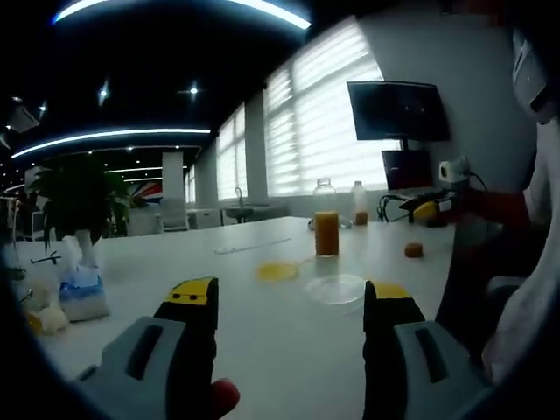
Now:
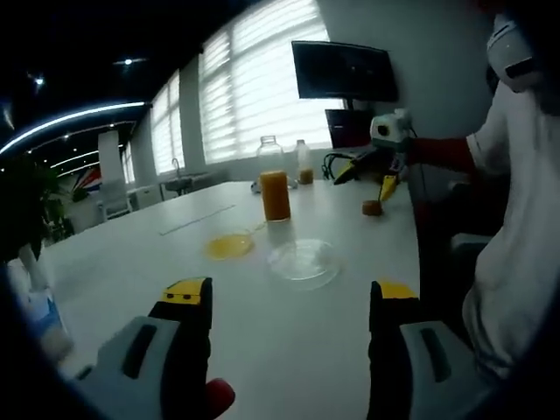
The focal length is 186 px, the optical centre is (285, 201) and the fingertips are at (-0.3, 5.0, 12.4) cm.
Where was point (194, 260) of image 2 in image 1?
[243, 279]
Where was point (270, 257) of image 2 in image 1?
[312, 285]
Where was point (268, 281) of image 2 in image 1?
[305, 303]
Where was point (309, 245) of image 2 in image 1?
[350, 279]
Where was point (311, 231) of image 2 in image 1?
[355, 267]
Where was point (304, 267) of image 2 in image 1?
[342, 296]
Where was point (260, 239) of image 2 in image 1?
[306, 270]
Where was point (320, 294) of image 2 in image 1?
[351, 319]
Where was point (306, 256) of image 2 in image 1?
[345, 288]
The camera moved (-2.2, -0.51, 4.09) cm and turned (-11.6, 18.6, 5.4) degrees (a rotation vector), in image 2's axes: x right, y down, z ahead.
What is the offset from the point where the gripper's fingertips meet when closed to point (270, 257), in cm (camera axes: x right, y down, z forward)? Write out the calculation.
In image 1: (312, 285)
Lens distortion: too large to triangulate
Depth by eye ≈ 29.8 cm
Right of the camera ≈ -2.5 cm
Down from the camera ≈ 9.4 cm
From the fingertips = (right, down, depth) - fingertips = (-2.5, 9.4, 29.8) - (-0.3, 5.0, 12.4) = (-2.2, 4.4, 17.4) cm
Would the fingertips close on that exact spot? no
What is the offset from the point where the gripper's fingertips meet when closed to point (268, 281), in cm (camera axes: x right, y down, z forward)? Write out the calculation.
In image 1: (305, 303)
Lens distortion: too large to triangulate
Depth by eye ≈ 23.8 cm
Right of the camera ≈ -2.5 cm
Down from the camera ≈ 11.0 cm
From the fingertips = (right, down, depth) - fingertips = (-2.5, 11.0, 23.8) - (-0.3, 5.0, 12.4) = (-2.2, 6.0, 11.4) cm
Would the fingertips close on that exact spot? no
